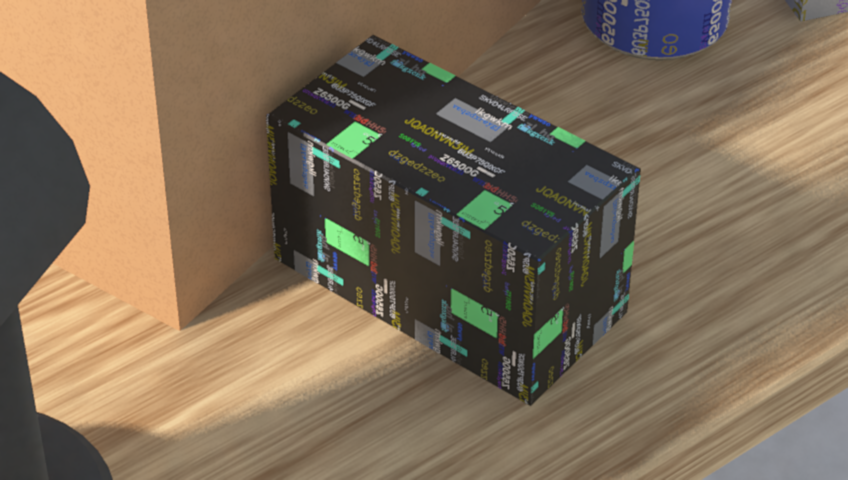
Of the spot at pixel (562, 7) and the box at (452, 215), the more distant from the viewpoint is the spot at pixel (562, 7).
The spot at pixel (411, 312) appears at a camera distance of 0.83 metres.
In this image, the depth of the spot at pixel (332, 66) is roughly 0.84 metres.
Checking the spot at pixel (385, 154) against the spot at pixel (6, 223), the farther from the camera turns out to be the spot at pixel (385, 154).
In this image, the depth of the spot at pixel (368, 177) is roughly 0.80 metres.
